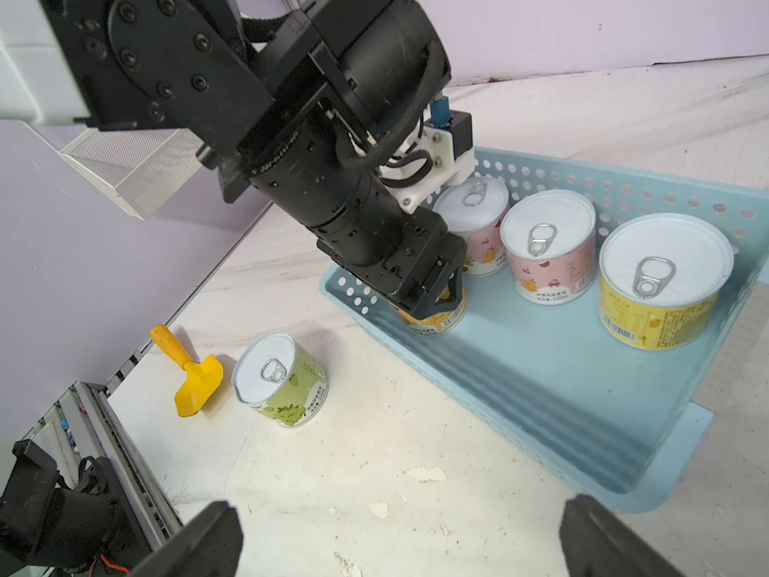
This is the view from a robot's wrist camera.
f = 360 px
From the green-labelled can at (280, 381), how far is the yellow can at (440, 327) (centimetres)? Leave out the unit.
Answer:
15.9
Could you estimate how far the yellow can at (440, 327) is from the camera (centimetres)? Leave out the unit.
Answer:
35.0
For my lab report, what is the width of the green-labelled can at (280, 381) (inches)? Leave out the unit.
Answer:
3.7
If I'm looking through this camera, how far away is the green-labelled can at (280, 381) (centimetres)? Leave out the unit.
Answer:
33.7
